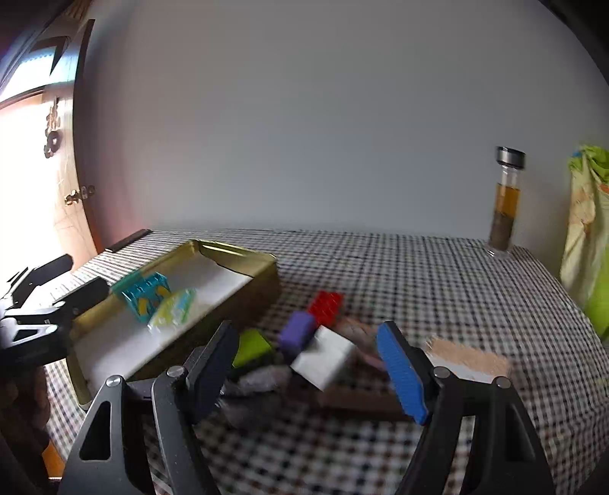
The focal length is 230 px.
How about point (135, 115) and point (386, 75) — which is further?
point (135, 115)

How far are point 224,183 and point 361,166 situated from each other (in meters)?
0.32

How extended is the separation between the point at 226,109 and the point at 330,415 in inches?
22.49

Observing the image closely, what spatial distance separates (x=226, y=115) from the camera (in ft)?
1.42

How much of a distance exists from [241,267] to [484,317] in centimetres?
33.8

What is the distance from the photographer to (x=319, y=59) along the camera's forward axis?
32.9 cm

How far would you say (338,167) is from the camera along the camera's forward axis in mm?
429

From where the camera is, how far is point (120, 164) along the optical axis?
58.3 centimetres

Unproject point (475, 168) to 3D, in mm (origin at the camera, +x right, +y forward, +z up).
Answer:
(322, 344, 179)

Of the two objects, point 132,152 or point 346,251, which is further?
point 132,152

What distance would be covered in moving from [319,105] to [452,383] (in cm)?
46.6

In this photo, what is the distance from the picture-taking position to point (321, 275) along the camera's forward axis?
1.136 ft

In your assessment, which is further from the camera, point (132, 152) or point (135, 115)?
point (132, 152)

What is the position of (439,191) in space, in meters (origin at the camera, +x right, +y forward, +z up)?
(0.252, 0.390, 0.135)

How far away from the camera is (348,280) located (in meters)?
0.33

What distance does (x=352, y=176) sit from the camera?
1.411ft

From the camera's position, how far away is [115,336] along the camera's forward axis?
22.7 centimetres
